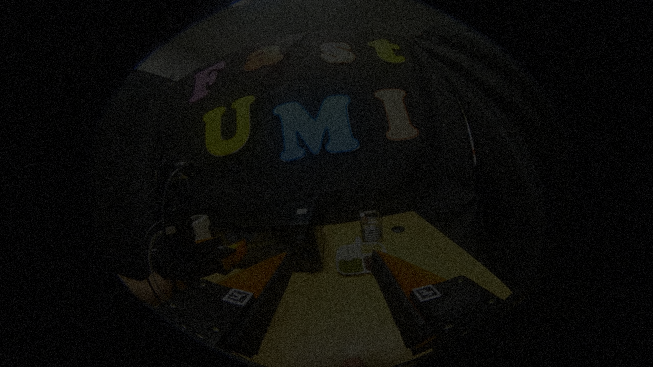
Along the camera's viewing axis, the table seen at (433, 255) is 39cm out.
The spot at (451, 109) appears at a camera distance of 61cm.
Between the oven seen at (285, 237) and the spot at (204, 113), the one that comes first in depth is the oven seen at (285, 237).
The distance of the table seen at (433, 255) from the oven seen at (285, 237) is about 45cm.
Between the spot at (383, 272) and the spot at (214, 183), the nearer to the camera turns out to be the spot at (383, 272).
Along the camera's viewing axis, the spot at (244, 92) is 62cm out.
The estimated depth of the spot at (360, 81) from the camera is 62cm.
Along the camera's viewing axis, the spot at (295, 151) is 68cm out.
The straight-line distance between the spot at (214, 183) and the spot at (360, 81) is 93cm.
